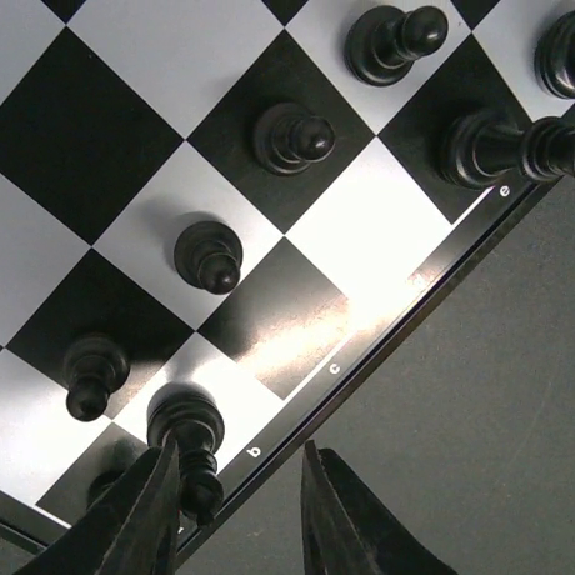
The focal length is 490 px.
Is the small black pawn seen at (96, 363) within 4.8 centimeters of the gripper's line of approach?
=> yes
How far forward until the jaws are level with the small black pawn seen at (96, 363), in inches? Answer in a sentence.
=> The forward offset of the small black pawn seen at (96, 363) from the gripper's fingertips along the tool axis is 0.8 inches.
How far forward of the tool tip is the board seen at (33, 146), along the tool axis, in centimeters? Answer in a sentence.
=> The remaining forward travel before the fingers are even with the board seen at (33, 146) is 3.2 centimeters.
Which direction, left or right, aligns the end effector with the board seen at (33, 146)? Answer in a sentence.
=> The board seen at (33, 146) lies to the gripper's left.
